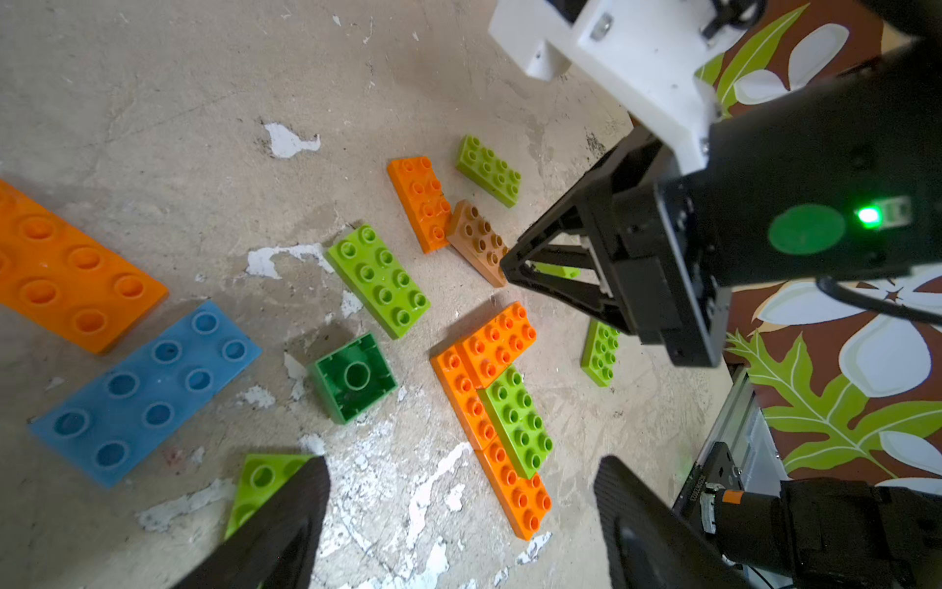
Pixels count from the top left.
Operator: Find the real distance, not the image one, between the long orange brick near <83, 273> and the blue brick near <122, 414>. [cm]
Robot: They're about 5.2cm apart.
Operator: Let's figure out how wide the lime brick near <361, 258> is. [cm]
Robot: Something like 3.2cm.
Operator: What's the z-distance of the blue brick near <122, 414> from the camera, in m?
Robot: Estimated at 0.123m.
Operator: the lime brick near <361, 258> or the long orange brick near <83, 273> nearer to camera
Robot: That's the long orange brick.
